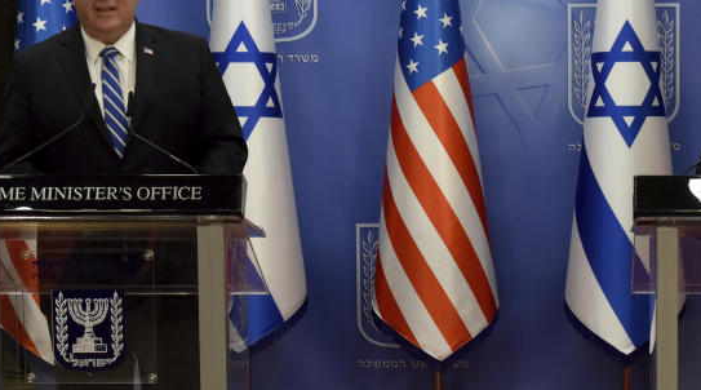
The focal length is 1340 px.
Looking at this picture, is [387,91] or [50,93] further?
[387,91]

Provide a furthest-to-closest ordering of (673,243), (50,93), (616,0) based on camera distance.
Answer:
(616,0) → (50,93) → (673,243)

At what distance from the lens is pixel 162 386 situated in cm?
275

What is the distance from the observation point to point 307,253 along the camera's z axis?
4796 millimetres

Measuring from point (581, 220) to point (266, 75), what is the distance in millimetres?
1147

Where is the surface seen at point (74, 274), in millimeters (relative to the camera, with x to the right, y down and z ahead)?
(-544, 156, 2706)

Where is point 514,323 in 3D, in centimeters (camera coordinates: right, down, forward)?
(58, 46, 475)

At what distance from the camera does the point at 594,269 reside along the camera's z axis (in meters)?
4.36

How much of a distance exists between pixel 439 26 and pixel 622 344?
1203 mm

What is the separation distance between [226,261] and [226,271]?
21 millimetres

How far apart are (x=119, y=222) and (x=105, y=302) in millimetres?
160

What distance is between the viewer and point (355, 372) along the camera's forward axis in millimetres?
4813

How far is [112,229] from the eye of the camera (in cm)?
270

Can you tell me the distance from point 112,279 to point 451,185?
1.87 metres

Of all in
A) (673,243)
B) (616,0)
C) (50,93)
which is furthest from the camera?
(616,0)

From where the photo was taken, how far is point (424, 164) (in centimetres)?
439

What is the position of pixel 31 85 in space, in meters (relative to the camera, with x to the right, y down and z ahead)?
(-0.76, -0.26, 3.25)

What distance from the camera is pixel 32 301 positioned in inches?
108

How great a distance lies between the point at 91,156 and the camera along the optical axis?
3192mm

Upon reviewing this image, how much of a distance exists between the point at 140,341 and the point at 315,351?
214 centimetres

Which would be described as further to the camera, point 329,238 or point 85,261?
point 329,238

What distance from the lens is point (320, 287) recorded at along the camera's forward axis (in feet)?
15.8
